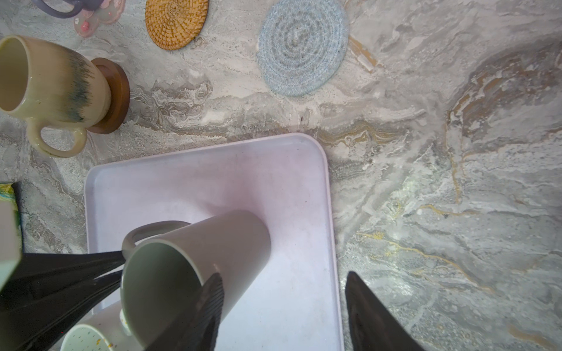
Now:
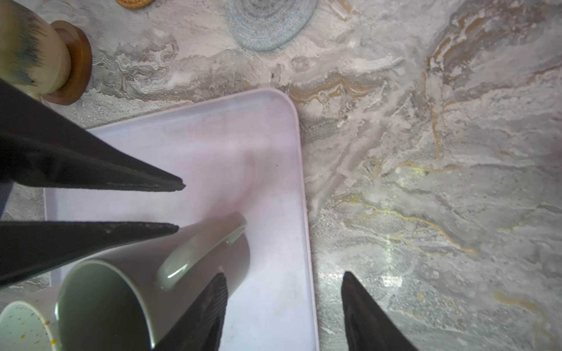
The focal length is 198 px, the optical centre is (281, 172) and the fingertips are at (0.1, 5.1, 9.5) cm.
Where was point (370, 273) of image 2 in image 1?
[392, 304]
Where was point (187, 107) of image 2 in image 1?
[222, 145]
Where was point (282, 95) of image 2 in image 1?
[310, 139]
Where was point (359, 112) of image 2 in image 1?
[383, 156]
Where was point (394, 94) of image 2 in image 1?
[416, 143]
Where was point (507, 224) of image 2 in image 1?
[522, 266]
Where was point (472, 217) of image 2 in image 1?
[488, 258]
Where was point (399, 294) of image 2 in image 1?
[420, 324]
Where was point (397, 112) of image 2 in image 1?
[419, 159]
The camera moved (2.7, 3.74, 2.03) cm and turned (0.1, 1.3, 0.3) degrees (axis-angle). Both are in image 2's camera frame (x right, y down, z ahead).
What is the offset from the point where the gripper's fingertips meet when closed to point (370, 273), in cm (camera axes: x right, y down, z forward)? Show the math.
Same point in image 1: (392, 304)
Lens distortion: small, but non-square pixels can throw off triangulation
Depth ≈ 18.0 cm
Right of the camera ≈ 8.1 cm
Down from the camera ≈ 8.6 cm
From the fingertips = (right, down, depth) - fingertips = (8.1, 8.6, 18.0) - (0.1, 5.1, 9.5) = (8.0, 3.5, 8.5) cm
Between the fingers? no
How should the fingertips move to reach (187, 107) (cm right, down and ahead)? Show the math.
Same point in image 1: (222, 145)
Lens distortion: small
Without the rotation = (222, 145) rotated by (-0.1, -1.3, -0.3) degrees = (217, 145)
Parallax in y = 145 - 107 = 38 px
Pixels from centre = 145 - 172 = -27 px
Depth = (focal length × move down - pixels from centre × move ahead) / parallax = (198 × 3.74 - (-27) × 2.03) / 38 = (740.52 - (-54.81)) / 38 = 795.33 / 38 = 20.9 cm
Right of the camera ≈ -9.9 cm
Down from the camera ≈ -6.4 cm
From the fingertips = (right, down, depth) - fingertips = (-9.9, -6.4, 20.9) - (0.1, 5.1, 9.5) = (-10.0, -11.5, 11.4) cm
Between the fingers? no
